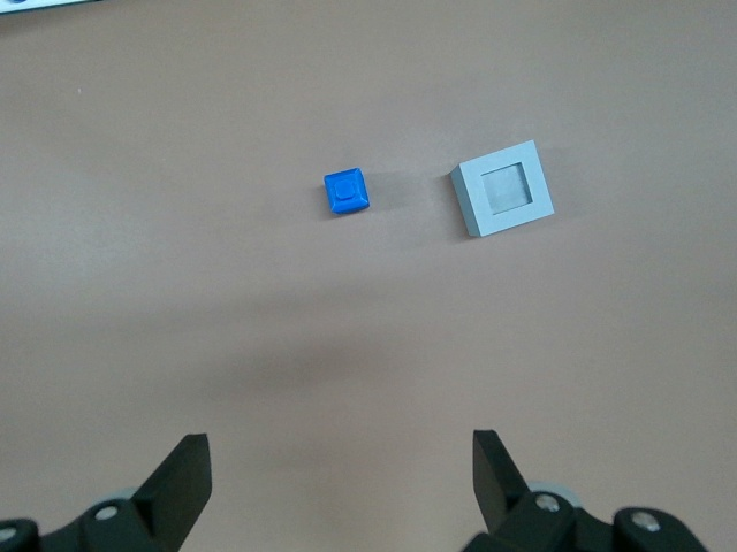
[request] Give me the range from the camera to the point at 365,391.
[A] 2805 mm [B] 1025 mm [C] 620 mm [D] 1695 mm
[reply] C
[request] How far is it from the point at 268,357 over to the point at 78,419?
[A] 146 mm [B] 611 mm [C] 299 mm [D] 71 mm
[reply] C
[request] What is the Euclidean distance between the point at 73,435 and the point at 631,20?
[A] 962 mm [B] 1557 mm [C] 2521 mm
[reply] A
